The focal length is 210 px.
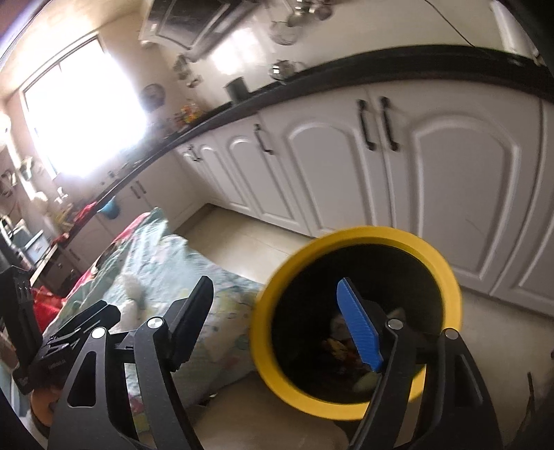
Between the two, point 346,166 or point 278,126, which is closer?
point 346,166

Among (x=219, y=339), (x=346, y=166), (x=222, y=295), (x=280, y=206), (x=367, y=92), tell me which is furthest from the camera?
(x=280, y=206)

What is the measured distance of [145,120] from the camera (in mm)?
1713

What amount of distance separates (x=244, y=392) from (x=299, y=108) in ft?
2.109

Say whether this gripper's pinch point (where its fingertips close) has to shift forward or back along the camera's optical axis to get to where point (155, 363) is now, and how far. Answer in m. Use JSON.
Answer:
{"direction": "back", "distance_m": 0.077}

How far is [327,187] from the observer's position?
680 mm

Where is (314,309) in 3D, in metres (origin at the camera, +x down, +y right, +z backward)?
(0.152, 0.073, -0.369)

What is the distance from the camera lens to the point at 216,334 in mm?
231

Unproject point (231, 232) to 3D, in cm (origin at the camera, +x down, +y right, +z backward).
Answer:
(3.2, -31.2, -147.8)

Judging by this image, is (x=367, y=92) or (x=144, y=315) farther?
(x=367, y=92)

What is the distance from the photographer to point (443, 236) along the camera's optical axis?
0.447 m

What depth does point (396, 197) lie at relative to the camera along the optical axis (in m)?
0.500

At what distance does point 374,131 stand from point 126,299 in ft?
2.051

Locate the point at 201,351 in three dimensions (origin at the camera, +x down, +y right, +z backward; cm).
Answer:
(15.3, -9.0, -21.7)

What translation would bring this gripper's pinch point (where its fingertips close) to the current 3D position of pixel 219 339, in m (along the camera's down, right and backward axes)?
(0.102, -0.070, -0.100)

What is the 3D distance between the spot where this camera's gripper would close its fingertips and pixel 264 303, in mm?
180

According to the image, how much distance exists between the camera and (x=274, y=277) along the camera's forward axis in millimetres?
321

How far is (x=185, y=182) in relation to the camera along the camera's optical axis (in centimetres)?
167.9

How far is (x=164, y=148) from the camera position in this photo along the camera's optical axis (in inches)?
58.75

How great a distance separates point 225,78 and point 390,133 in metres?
1.510

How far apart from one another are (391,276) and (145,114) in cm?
243.8

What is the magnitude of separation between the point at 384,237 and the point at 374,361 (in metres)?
0.261

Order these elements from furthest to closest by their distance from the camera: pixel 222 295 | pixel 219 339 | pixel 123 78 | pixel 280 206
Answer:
pixel 123 78, pixel 280 206, pixel 222 295, pixel 219 339

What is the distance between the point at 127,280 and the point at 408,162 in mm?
658

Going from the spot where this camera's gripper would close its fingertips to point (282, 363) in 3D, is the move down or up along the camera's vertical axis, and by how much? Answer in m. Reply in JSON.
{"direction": "down", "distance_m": 0.140}

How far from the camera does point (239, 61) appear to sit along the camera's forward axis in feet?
3.711
